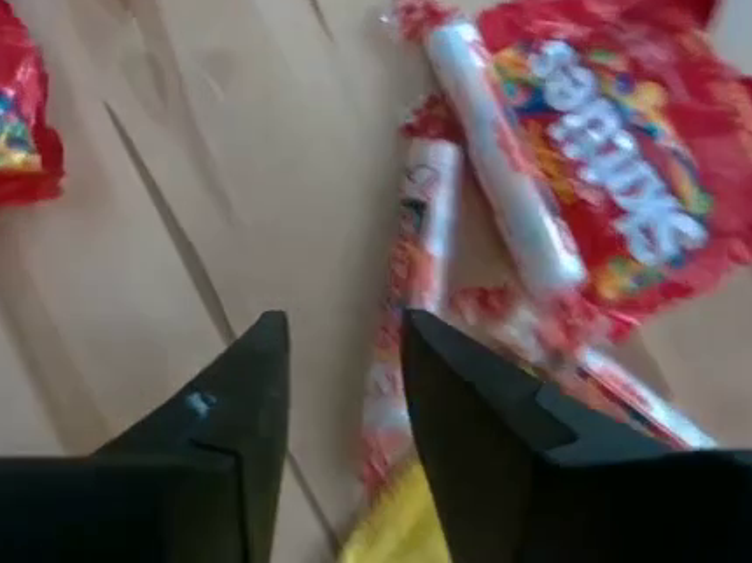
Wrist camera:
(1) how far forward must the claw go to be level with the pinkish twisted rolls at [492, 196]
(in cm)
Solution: Roughly 3.2cm
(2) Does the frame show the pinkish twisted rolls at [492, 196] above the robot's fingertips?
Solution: Yes
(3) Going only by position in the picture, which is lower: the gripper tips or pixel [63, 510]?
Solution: Pixel [63, 510]
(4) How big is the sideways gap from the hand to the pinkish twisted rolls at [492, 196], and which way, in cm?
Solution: Right 3.3cm
